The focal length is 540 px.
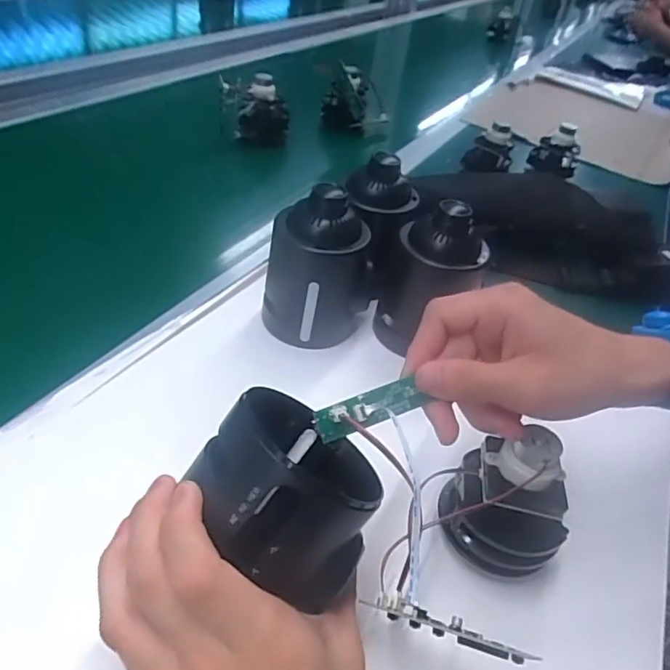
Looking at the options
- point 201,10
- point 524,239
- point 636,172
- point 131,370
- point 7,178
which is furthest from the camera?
point 201,10

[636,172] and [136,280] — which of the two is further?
[636,172]

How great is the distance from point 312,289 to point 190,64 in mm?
1073

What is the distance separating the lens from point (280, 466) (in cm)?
20.8

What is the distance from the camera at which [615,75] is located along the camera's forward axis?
146.3 cm

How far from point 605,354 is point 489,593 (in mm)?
152

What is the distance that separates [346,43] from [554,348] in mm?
1391

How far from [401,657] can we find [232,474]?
0.144 meters

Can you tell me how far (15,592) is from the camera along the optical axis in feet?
0.890

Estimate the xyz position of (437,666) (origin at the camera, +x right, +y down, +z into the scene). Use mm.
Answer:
(52, 167, 273)

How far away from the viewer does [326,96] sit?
2.766 feet

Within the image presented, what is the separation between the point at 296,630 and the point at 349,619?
0.149 ft

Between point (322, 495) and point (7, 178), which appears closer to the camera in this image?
point (322, 495)

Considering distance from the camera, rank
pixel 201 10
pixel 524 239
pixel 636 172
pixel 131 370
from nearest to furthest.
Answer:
1. pixel 131 370
2. pixel 524 239
3. pixel 636 172
4. pixel 201 10

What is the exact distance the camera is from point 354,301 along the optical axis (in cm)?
44.0

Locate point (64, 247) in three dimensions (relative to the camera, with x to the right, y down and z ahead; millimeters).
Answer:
(-396, -128, 792)

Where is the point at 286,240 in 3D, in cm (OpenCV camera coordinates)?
(-3.5, -6.9, 39.1)

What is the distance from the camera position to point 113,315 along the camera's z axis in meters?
0.871

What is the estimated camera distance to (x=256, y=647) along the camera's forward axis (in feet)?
0.631

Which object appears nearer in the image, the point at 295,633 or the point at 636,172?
the point at 295,633

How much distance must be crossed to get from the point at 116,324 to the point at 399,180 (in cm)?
59.2

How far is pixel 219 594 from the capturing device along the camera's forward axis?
0.631 feet

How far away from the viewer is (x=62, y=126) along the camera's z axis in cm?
70.6
